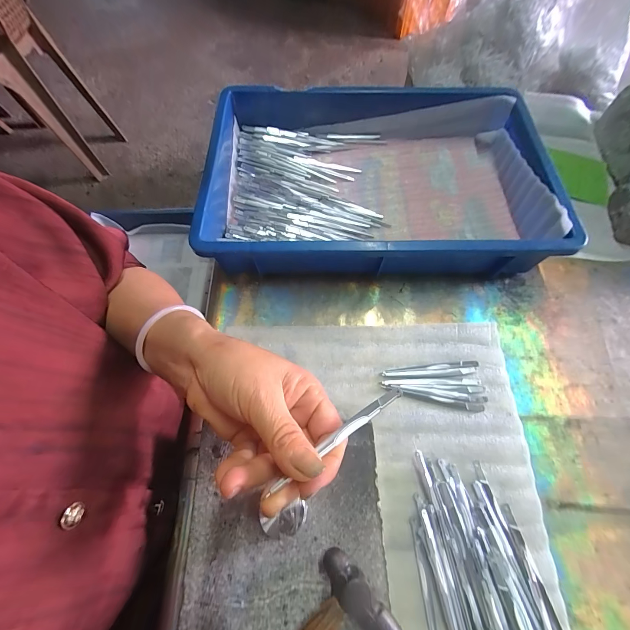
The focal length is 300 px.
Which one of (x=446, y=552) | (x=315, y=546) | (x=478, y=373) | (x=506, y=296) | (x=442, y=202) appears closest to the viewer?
(x=315, y=546)

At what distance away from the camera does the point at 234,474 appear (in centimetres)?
16.6

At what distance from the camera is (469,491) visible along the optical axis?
29.1cm

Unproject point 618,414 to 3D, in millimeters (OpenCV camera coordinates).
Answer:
(323, 106, 324)

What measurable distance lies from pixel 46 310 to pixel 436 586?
1.230ft

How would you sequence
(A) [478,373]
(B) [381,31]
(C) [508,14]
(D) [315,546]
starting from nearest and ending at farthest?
1. (D) [315,546]
2. (A) [478,373]
3. (C) [508,14]
4. (B) [381,31]

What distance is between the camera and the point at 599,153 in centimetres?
50.0

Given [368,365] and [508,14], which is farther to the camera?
[508,14]

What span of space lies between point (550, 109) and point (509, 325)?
15.69 inches

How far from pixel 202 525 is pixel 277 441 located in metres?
0.13

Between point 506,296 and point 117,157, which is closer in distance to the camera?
point 506,296

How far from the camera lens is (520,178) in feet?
1.34

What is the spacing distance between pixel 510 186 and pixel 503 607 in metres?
0.47

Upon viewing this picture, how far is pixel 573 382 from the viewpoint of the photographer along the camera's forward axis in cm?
33.9

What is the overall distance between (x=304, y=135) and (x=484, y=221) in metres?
0.30

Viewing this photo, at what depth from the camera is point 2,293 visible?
191 millimetres

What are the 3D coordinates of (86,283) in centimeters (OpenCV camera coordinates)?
(-19.1, -2.6, 25.4)

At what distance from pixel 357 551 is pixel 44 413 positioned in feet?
0.77

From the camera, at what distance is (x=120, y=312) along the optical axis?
27.2 centimetres

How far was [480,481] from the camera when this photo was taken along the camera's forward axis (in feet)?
0.96

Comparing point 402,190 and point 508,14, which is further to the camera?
point 508,14

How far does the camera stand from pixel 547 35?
747 mm

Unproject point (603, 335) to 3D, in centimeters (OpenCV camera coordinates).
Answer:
(34.3, 2.5, 36.2)
